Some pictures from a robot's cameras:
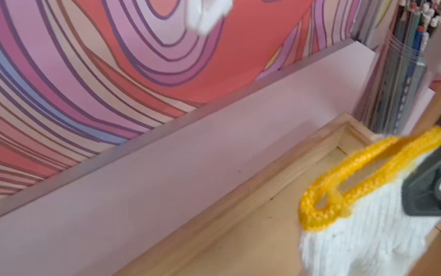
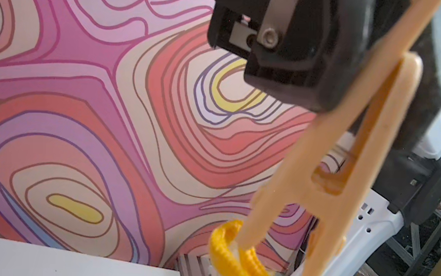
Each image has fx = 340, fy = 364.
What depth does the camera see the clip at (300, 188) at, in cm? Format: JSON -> {"result_cm": 7.8}
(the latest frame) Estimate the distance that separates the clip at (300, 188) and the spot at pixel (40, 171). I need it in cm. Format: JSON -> {"result_cm": 60.3}
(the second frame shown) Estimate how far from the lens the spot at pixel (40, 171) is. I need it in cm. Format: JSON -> {"result_cm": 59.6}
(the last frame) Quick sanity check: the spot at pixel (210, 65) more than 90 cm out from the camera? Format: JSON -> {"result": false}
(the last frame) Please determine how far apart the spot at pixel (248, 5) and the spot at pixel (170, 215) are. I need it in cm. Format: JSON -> {"result_cm": 58.0}
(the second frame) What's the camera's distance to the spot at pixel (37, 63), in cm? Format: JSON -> {"result_cm": 54.3}
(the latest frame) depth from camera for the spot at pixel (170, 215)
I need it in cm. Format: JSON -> {"result_cm": 68.0}
